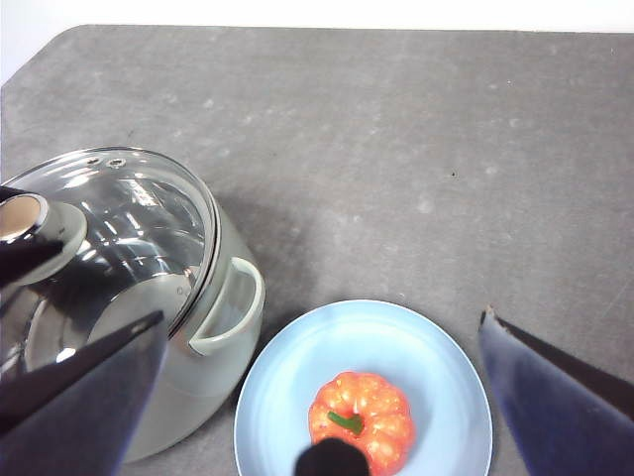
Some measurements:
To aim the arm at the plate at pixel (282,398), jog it four centimetres to the left and twenty centimetres down.
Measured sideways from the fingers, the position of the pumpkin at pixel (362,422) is three centimetres to the right.
